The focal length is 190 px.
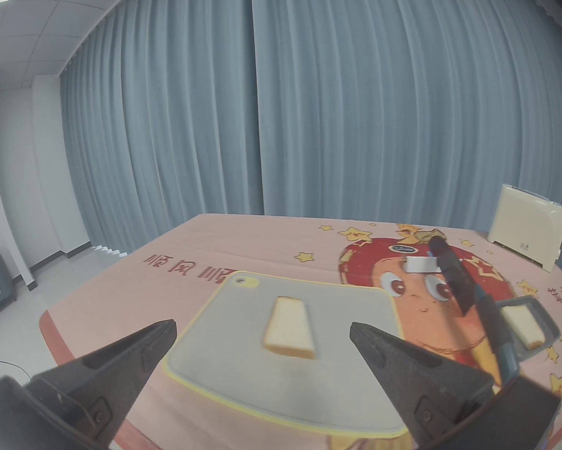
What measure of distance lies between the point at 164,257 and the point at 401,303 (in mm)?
456

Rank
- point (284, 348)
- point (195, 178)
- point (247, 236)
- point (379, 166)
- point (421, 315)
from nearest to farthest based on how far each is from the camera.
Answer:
1. point (284, 348)
2. point (421, 315)
3. point (247, 236)
4. point (379, 166)
5. point (195, 178)

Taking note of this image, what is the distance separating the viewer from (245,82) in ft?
2.820

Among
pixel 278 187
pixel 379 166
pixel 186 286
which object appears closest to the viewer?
pixel 186 286

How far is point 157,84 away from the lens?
100.1cm

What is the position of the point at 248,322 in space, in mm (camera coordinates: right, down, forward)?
(-39, 121, 210)

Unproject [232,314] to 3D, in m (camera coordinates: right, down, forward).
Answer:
(-0.062, 0.117, 0.223)

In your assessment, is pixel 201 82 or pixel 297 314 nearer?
pixel 297 314

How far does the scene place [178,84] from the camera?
980 mm

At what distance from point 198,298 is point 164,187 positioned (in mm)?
1380

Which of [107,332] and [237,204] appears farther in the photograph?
[237,204]

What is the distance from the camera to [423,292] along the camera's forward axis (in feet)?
0.789

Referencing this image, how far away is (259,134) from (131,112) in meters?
1.190

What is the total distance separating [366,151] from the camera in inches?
34.42

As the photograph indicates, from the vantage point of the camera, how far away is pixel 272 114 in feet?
2.975

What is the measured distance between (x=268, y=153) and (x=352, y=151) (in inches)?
17.26

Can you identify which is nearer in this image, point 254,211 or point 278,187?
point 278,187

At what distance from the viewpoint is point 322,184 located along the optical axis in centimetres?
101.7

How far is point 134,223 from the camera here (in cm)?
156.4

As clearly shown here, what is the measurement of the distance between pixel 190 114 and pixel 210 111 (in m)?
0.152

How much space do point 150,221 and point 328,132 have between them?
5.299 ft

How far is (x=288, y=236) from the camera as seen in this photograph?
0.451 meters

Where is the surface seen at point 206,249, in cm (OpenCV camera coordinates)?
(-16.9, 5.5, 40.1)
